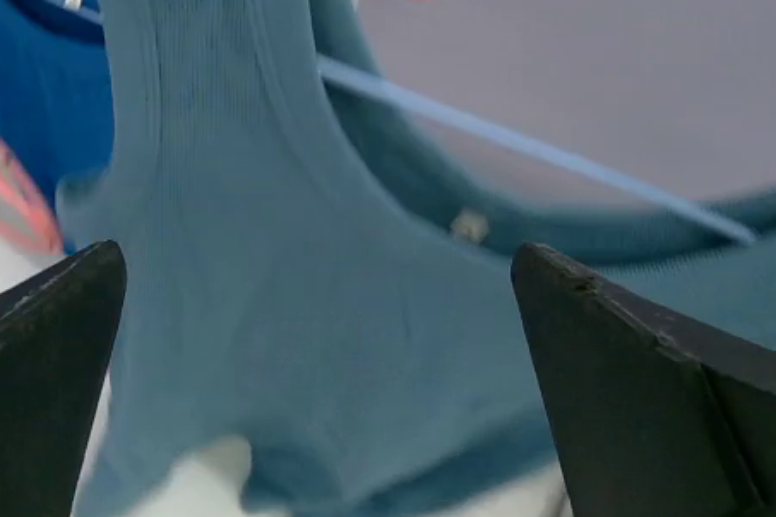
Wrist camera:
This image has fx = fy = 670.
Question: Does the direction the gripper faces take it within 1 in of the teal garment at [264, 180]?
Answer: no

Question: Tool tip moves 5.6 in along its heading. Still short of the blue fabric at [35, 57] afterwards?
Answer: yes

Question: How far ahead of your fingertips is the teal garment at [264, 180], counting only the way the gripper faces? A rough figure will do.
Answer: Around 7 cm to go.

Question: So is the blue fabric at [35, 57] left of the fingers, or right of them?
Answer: The answer is left.

